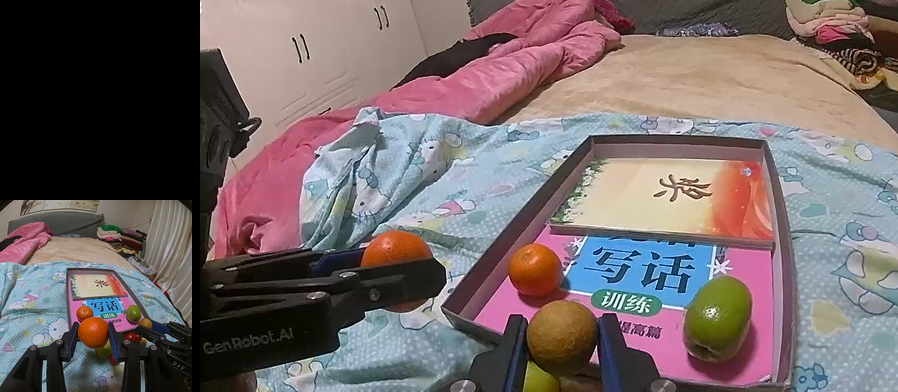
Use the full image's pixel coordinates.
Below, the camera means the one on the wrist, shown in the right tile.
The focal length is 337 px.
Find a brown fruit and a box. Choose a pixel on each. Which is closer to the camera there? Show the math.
Brown fruit: pixel (562, 336), depth ≈ 10.5 cm
Box: pixel (785, 292), depth ≈ 18.2 cm
Comparison: 10.5 < 18.2
Closer: brown fruit
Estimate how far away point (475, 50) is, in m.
1.316
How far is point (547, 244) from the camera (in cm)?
31.0
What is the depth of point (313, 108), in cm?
168.8
